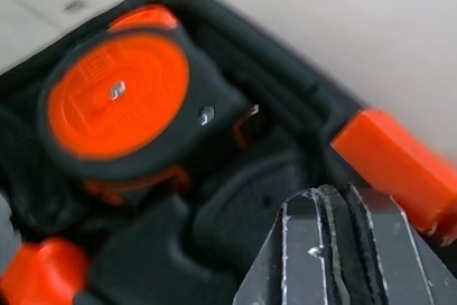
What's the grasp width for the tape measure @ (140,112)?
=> Around 54 mm.
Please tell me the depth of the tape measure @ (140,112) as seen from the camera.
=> Around 134 mm.
